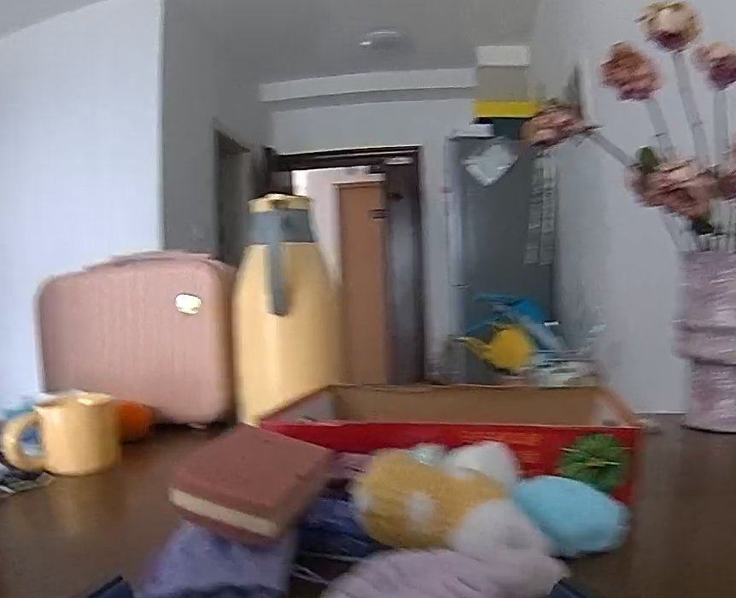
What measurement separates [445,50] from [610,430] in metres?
4.309

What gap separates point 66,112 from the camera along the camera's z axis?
314.9 cm

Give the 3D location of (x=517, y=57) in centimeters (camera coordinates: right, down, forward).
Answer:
(98.0, -163.2, 394.1)

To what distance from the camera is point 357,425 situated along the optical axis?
1.722 feet

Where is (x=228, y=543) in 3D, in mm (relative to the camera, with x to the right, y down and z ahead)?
(-85, 147, 359)

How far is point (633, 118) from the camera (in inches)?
71.51

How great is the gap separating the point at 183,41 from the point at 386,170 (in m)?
2.261

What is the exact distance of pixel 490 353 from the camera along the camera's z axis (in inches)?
121.89

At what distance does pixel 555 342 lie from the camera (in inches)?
103.15

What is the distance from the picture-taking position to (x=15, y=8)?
9.745 feet

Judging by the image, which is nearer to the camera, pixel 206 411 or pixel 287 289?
pixel 287 289

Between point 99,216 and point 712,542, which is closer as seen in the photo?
point 712,542

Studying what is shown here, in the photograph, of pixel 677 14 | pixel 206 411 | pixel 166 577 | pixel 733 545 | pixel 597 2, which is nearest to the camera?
pixel 166 577

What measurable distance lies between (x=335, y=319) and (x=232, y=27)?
3.547 metres

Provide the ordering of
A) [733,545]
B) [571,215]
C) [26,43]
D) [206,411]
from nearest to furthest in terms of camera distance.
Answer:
[733,545], [206,411], [571,215], [26,43]

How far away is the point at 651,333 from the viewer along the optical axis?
1.728 meters

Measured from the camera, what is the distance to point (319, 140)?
17.103 ft

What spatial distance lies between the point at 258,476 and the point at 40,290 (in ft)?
2.140

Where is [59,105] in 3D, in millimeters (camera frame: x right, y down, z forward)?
(-1676, -1155, 3154)

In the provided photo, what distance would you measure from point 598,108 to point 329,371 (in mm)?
1889

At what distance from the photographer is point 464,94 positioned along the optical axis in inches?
195.23

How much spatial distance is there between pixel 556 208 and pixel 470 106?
2.037 meters

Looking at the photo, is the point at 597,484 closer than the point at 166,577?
No
